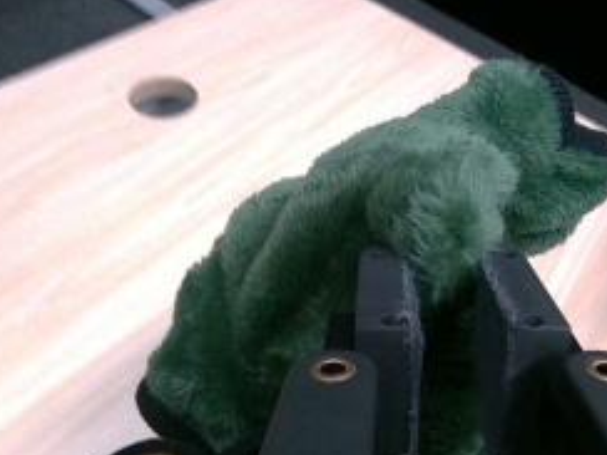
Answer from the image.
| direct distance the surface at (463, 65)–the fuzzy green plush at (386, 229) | 0.444 metres. |
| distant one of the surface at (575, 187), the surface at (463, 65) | The surface at (463, 65). |
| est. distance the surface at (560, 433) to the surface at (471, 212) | 0.041 metres. |
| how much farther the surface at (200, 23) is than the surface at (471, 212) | 0.412 metres. |
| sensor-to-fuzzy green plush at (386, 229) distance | 0.101 metres. |
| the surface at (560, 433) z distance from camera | 0.066 metres. |
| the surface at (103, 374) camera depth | 0.293 metres. |
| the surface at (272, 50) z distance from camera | 0.487 metres. |
